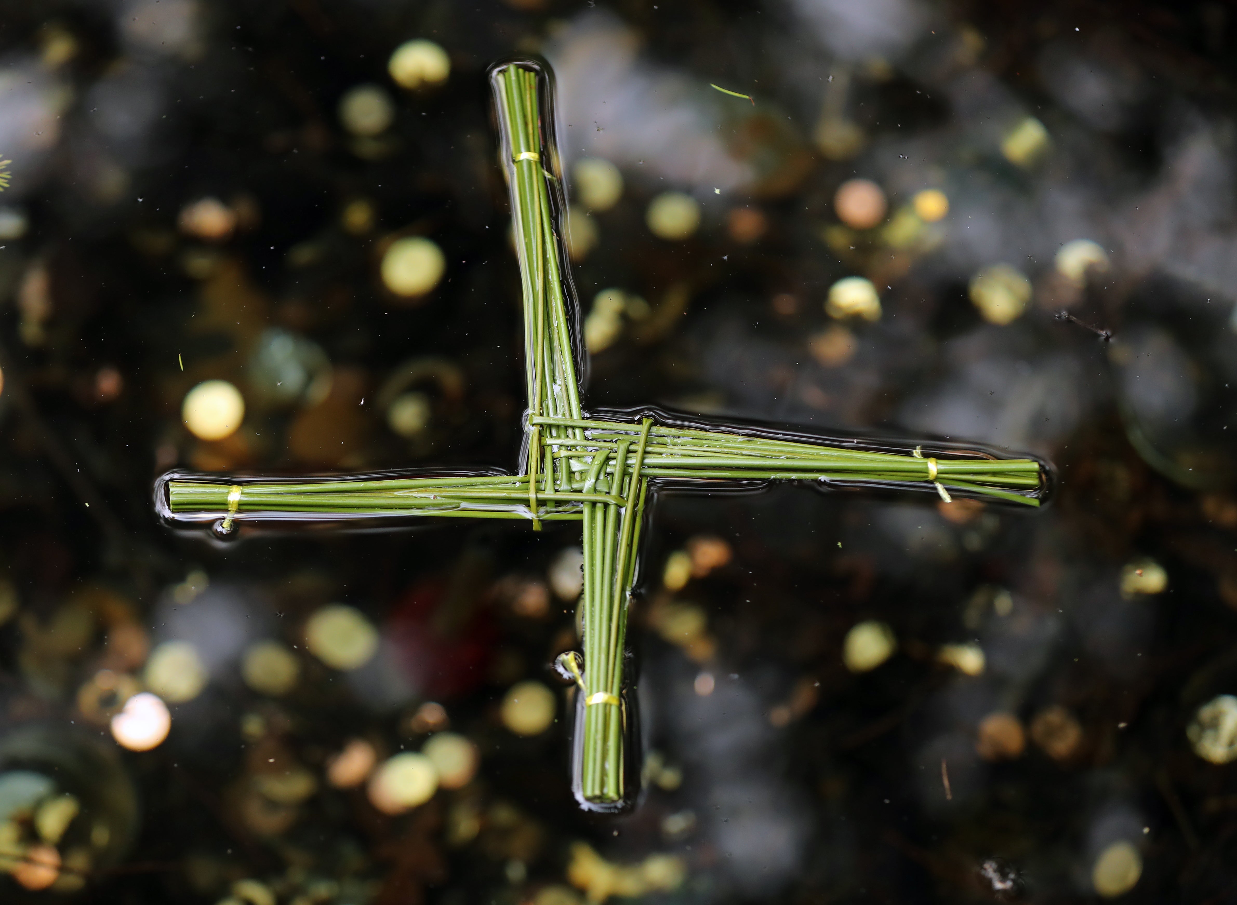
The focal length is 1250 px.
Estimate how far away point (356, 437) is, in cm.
35.7
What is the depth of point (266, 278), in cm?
36.1
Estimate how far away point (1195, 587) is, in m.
0.371
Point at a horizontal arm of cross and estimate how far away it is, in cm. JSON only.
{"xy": [600, 490], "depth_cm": 34.8}
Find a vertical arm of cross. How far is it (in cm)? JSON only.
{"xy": [536, 272], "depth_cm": 35.8}
